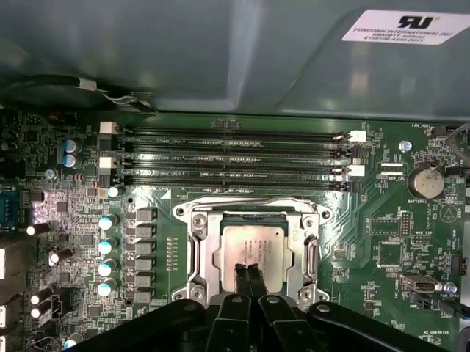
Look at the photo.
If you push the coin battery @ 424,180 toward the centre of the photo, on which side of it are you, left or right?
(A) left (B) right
B
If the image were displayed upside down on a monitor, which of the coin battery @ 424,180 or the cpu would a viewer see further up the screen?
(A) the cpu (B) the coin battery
A
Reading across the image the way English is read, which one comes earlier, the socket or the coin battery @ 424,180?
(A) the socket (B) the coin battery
A
